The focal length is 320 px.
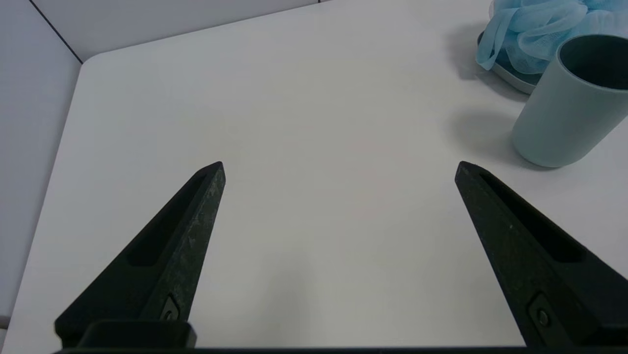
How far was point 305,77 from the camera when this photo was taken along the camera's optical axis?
422 mm

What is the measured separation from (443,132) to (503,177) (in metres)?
0.077

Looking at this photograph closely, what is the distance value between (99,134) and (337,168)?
12.13 inches

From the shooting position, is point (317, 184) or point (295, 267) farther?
point (317, 184)

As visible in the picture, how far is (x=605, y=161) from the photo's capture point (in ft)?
1.012

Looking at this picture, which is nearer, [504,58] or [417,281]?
[417,281]

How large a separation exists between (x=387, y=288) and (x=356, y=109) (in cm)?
21.0

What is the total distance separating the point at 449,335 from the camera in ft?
0.784

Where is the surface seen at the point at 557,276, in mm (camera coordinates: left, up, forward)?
(-55, -22, 71)

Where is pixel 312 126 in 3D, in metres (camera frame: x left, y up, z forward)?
(0.001, 0.062, 0.371)

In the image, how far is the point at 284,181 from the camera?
33.2 centimetres

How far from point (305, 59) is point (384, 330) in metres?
0.354

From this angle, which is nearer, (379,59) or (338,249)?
(338,249)

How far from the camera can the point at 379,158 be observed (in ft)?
1.107

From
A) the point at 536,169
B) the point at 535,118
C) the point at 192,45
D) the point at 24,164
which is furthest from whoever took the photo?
the point at 192,45

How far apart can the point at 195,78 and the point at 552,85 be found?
0.413 m

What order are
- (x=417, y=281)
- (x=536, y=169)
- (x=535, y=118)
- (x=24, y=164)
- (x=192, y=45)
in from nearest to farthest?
(x=417, y=281), (x=535, y=118), (x=536, y=169), (x=24, y=164), (x=192, y=45)

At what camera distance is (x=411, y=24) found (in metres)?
0.466

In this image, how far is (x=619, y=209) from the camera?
28.1 cm

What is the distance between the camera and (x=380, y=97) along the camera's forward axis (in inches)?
15.28

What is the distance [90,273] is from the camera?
29.5 centimetres

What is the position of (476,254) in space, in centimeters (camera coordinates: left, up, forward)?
(-14.1, -6.5, 27.1)

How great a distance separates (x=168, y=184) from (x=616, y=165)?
0.456 meters
